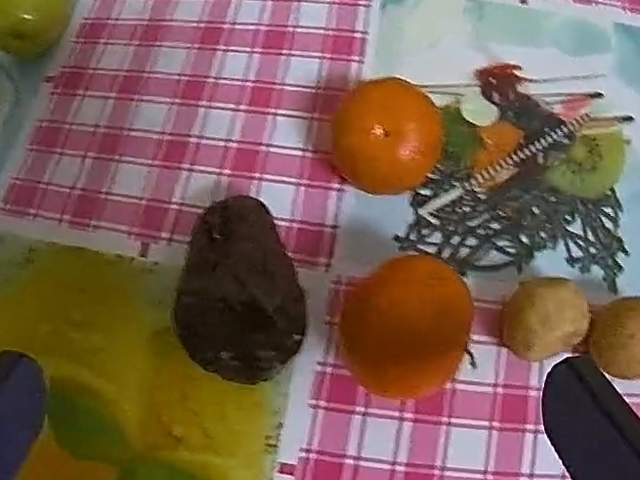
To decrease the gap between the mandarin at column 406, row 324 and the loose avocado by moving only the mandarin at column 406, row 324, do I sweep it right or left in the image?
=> left
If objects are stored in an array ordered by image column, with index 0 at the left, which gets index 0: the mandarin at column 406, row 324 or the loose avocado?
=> the loose avocado
